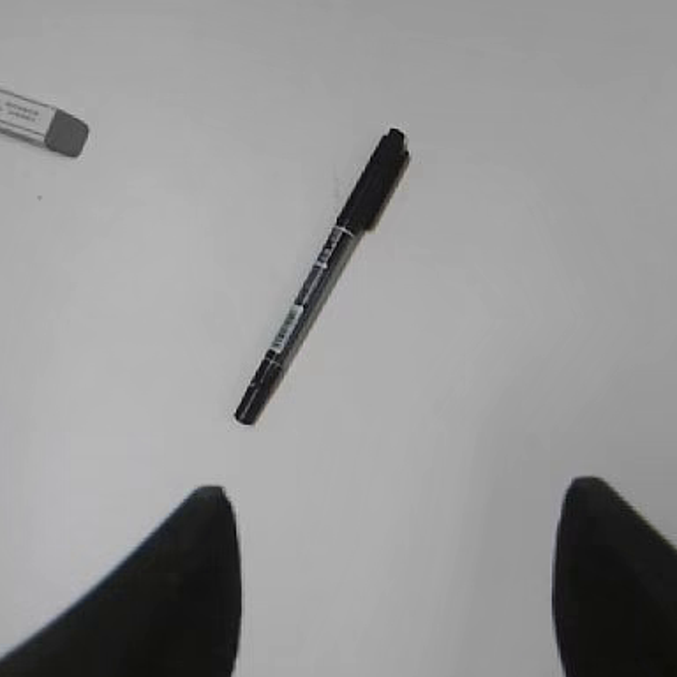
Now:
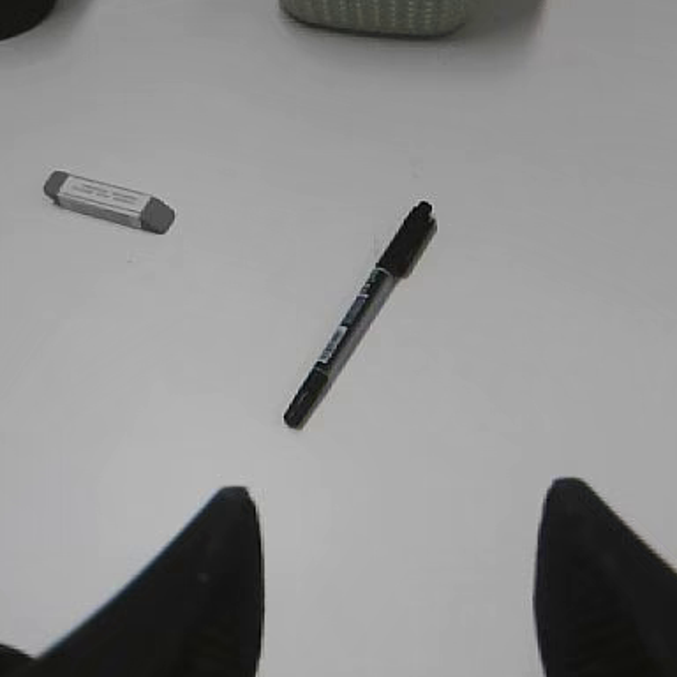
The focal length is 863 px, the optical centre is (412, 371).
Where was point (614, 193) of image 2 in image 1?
[620, 115]
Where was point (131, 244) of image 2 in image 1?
[34, 169]
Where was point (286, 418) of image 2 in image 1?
[237, 416]
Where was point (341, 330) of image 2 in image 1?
[296, 310]
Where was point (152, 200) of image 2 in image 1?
[58, 114]
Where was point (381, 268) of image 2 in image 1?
[343, 228]
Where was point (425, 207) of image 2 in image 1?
[397, 135]
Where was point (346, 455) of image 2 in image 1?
[303, 456]
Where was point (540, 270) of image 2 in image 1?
[524, 224]
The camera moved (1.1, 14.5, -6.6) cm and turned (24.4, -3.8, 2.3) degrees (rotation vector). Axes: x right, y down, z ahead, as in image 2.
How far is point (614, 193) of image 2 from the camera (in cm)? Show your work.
In image 1: (620, 115)
Lens distortion: small
With the camera's turn undone = (620, 115) rotated by (-24.4, 3.8, -2.3) degrees = (671, 480)
Shift in y = 480 - 193 = 287 px
Pixels from centre = 480 - 371 = 109 px
Depth = (focal length * move down - pixels from centre * move ahead) / shift = (863 * 14.5 - 109 * (-6.6)) / 287 = (12513.5 - (-719.4)) / 287 = 13232.9 / 287 = 46.1 cm
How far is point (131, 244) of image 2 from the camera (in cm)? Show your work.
In image 1: (34, 169)
Lens distortion: small
With the camera's turn undone = (34, 169) rotated by (-24.4, 3.8, -2.3) degrees = (102, 557)
Shift in y = 557 - 244 = 313 px
Pixels from centre = 557 - 371 = 186 px
Depth = (focal length * move down - pixels from centre * move ahead) / shift = (863 * 14.5 - 186 * (-6.6)) / 313 = (12513.5 - (-1227.6)) / 313 = 13741.1 / 313 = 43.9 cm
